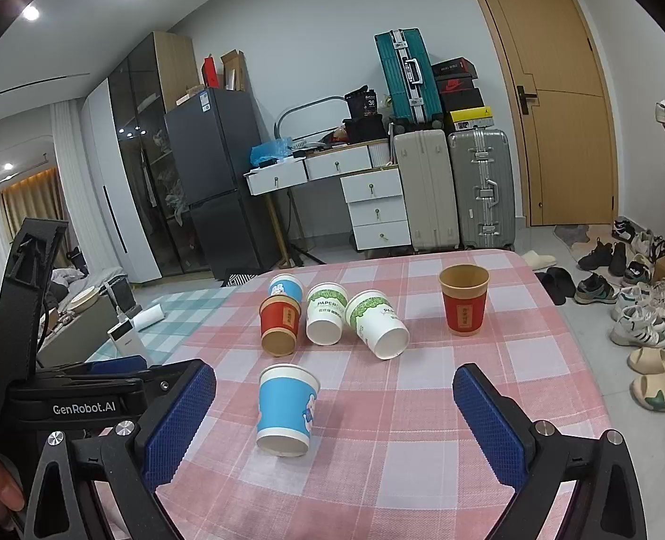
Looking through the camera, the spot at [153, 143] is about 2.00 metres away.
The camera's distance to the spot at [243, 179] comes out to 1.92 metres.
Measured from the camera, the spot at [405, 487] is 0.20 metres away.
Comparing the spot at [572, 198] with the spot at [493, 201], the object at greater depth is the spot at [572, 198].
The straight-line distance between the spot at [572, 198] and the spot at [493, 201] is 1.02 metres.
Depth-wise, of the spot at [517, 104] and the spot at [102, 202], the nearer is the spot at [517, 104].
